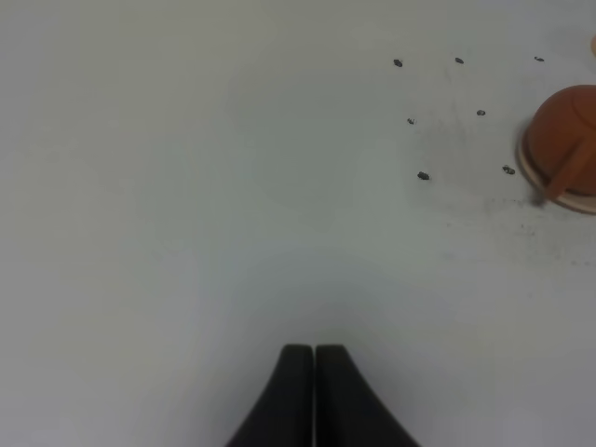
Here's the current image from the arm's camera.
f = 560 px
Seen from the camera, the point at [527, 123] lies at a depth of 50.5 centimetres.
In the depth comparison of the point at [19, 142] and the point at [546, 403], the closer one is the point at [546, 403].
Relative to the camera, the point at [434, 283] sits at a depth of 40.7 centimetres.
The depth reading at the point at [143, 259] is 41.4 centimetres.
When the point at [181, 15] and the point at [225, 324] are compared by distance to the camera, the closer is the point at [225, 324].
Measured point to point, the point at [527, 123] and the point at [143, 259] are 34.7 centimetres apart.
